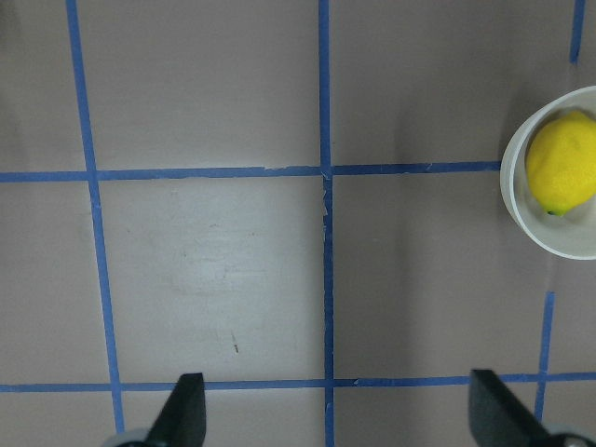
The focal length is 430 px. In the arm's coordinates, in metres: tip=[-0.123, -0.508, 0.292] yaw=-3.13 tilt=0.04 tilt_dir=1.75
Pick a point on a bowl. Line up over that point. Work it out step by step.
Bowl: at (568, 237)
Going straight down, the gripper lands at: (312, 238)
Gap right in the image: about 0.257 m
Gap up in the image: about -0.002 m
Image right, in the arm's axes = (cos(yaw), sin(yaw)) = (cos(-3.13), sin(-3.13)) = (-1.000, -0.012)
Image up, in the arm's axes = (-sin(yaw), cos(yaw)) = (0.012, -1.000)
Move = gap right * image right + gap up * image up = 0.257 * (-1.000, -0.012) + (-0.002) * (0.012, -1.000) = (-0.257, -0.001) m
New position = tip + move = (-0.123, -0.508) + (-0.257, -0.001) = (-0.380, -0.509) m
Distance to move = sqrt((-0.257)^2 + (-0.001)^2) = 0.257 m
Lined up before moving (within 0.02 m)? 0.257 >= 0.02, so no
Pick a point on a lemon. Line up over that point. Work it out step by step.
Lemon: at (562, 154)
Going straight down, the gripper lands at: (312, 238)
Gap right in the image: about 0.223 m
Gap up in the image: about 0.080 m
Image right, in the arm's axes = (cos(yaw), sin(yaw)) = (cos(-3.13), sin(-3.13)) = (-1.000, -0.012)
Image up, in the arm's axes = (-sin(yaw), cos(yaw)) = (0.012, -1.000)
Move = gap right * image right + gap up * image up = 0.223 * (-1.000, -0.012) + 0.080 * (0.012, -1.000) = (-0.222, -0.083) m
New position = tip + move = (-0.123, -0.508) + (-0.222, -0.083) = (-0.345, -0.591) m
Distance to move = sqrt((-0.222)^2 + (-0.083)^2) = 0.237 m
Lined up before moving (within 0.02 m)? 0.237 >= 0.02, so no
